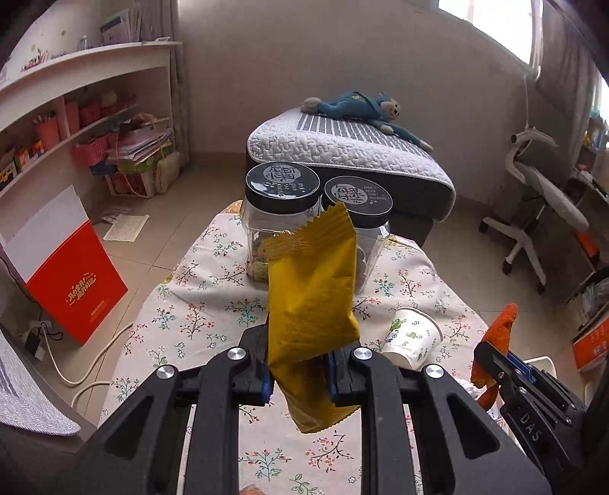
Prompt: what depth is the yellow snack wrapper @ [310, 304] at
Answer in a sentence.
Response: The range from the camera to the yellow snack wrapper @ [310, 304] is 7cm.

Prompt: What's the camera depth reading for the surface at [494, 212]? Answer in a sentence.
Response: The surface at [494, 212] appears at a camera distance of 109cm.

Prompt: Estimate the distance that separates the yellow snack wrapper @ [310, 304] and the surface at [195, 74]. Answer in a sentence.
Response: The vector from the yellow snack wrapper @ [310, 304] to the surface at [195, 74] has a length of 130cm.

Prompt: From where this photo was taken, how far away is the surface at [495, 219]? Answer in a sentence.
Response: The distance from the camera to the surface at [495, 219] is 109cm.

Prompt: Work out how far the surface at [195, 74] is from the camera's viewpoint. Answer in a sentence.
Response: Along the camera's viewing axis, the surface at [195, 74] is 84cm out.

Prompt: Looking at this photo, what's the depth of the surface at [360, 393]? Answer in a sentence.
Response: Relative to the camera, the surface at [360, 393] sits at a depth of 6cm.

